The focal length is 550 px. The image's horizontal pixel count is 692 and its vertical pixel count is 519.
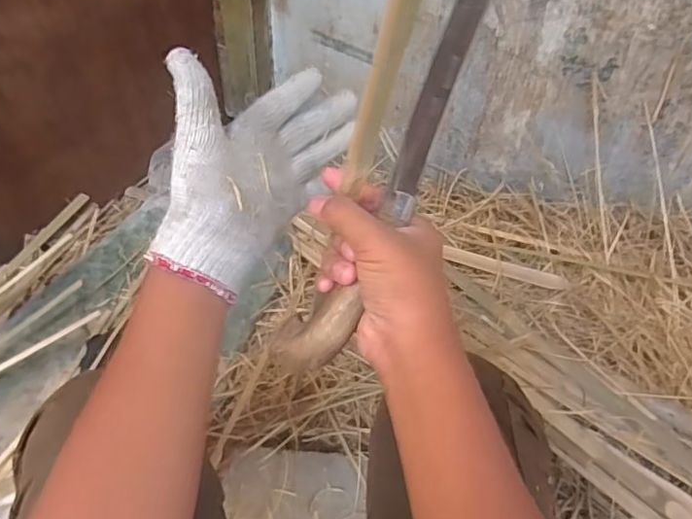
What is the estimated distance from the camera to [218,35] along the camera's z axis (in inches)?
46.14

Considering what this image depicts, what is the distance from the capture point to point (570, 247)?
0.879 m

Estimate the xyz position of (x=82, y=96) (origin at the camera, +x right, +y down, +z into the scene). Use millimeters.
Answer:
(-481, -297, 1007)

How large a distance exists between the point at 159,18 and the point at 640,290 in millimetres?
971

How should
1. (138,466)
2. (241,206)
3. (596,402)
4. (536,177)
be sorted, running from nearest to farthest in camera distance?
(138,466) → (241,206) → (596,402) → (536,177)

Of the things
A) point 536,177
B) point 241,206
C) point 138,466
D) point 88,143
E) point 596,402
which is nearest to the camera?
point 138,466

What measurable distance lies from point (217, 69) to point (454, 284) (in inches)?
29.23

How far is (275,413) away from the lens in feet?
2.762

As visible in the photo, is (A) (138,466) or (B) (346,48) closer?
(A) (138,466)

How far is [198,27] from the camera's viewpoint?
3.745 feet

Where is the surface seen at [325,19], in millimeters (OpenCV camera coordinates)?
(-40, -459, 1059)

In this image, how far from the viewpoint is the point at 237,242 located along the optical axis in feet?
1.195

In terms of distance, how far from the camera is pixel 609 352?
799mm

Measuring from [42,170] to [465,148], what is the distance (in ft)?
2.532

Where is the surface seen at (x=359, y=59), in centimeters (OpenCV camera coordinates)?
(2.6, -39.0, 107.9)

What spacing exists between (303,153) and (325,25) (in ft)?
2.390

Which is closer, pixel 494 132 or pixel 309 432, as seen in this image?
pixel 309 432

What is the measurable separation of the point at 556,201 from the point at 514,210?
0.075m

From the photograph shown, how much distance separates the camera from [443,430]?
313 millimetres

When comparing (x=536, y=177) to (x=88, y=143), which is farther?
(x=88, y=143)

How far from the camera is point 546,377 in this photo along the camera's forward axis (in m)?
0.773

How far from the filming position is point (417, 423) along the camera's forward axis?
0.322 m
